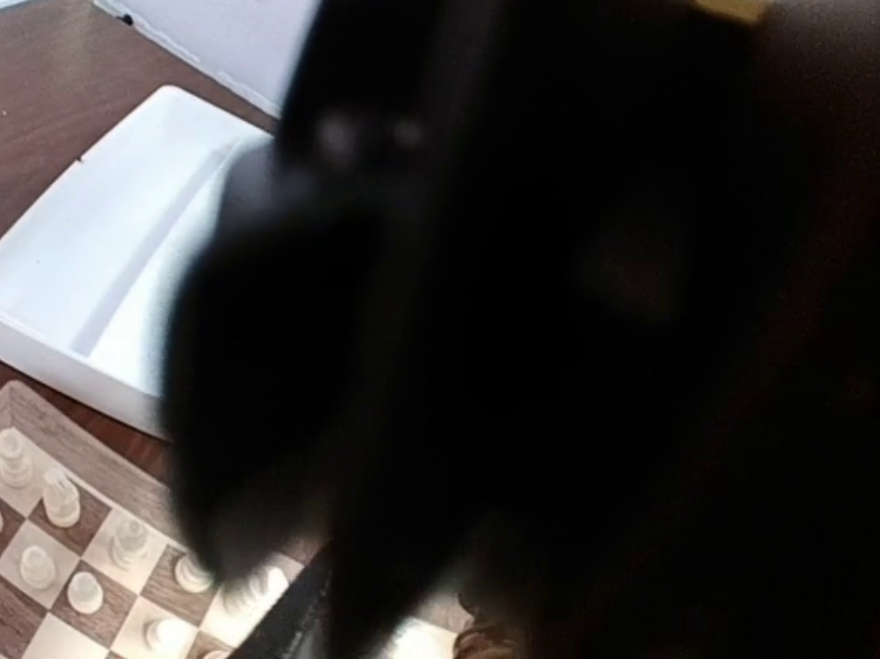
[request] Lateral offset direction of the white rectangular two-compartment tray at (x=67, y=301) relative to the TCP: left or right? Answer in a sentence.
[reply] To bring the tool in line with the white rectangular two-compartment tray, nudge it left.
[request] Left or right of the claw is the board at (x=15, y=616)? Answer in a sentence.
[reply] The side of the gripper that the board is on is the left.
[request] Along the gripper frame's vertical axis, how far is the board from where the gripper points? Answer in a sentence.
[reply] In the gripper frame, the vertical correction needed to align with the board is 0.104 m down.
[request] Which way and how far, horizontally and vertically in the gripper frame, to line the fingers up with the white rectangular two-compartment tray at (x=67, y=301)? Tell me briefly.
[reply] Go 0.235 m left and 0.044 m down.
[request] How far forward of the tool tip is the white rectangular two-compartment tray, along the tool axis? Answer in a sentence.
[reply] Ignoring sideways offset, the white rectangular two-compartment tray is ahead of the fingertips along the tool axis by 0.188 m.
